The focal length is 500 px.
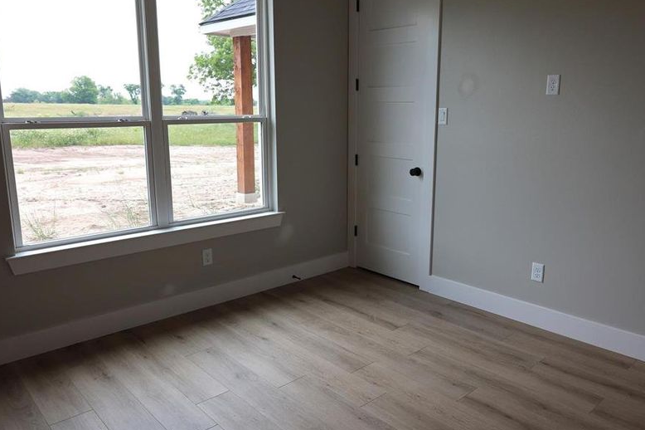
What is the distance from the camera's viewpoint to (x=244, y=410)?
7.64 ft

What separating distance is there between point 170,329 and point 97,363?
1.63 ft

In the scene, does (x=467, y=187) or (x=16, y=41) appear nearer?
(x=16, y=41)

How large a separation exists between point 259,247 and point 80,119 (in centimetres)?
151

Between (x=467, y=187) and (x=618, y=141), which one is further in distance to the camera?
(x=467, y=187)

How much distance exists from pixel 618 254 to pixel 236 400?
7.23 ft

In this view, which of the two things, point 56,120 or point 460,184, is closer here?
point 56,120

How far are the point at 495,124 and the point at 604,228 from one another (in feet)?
2.98

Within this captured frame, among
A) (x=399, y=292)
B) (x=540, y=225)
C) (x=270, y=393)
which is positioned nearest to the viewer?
(x=270, y=393)

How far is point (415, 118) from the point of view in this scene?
366cm

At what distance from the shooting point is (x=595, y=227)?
9.35ft

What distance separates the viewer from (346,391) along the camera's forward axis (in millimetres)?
2481

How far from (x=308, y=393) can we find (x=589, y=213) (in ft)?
6.16

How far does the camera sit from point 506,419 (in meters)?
2.24

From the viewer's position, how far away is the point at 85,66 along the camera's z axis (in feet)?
9.37

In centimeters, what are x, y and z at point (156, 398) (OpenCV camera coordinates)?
(-80, 88, 243)

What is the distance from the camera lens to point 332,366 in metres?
2.72

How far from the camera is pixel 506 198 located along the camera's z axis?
3.22m

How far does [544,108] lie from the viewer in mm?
2962

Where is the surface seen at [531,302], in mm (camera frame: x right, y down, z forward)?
(1340, 561, 3200)

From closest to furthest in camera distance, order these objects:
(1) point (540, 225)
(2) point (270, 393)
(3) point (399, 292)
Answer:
1. (2) point (270, 393)
2. (1) point (540, 225)
3. (3) point (399, 292)

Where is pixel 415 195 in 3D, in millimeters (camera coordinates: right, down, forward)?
(707, -148, 3766)

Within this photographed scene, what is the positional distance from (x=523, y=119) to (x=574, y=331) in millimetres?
1322
